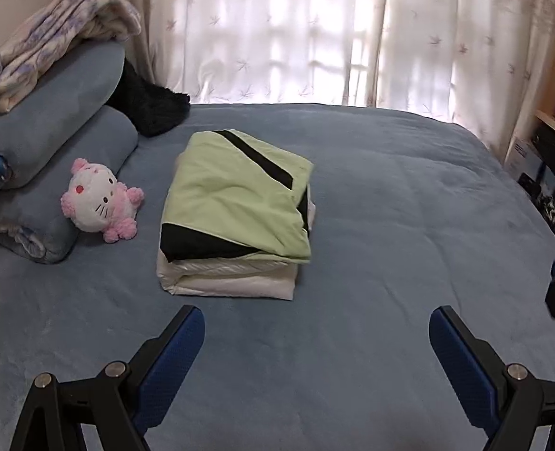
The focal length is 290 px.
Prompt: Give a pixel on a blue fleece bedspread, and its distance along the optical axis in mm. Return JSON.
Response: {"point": [362, 382], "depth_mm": 422}

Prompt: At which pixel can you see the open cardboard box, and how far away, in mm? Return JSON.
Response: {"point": null, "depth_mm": null}

